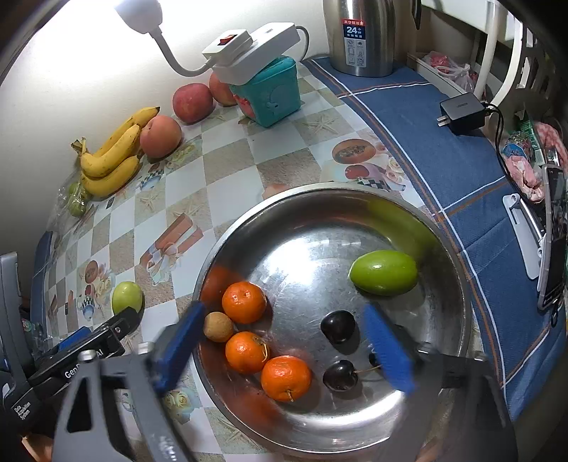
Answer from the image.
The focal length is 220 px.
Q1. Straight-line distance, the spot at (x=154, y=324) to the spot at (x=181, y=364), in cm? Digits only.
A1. 17.8

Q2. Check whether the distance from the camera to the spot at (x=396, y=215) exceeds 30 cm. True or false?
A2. false

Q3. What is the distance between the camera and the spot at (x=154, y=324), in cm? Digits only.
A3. 21.2

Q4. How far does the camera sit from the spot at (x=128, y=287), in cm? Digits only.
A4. 20.2

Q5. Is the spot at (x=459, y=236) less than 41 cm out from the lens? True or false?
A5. true

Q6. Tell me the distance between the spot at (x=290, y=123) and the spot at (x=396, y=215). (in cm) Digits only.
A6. 19.4

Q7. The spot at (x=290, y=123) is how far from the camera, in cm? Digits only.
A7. 26.8

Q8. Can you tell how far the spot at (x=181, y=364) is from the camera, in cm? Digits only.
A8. 7.6

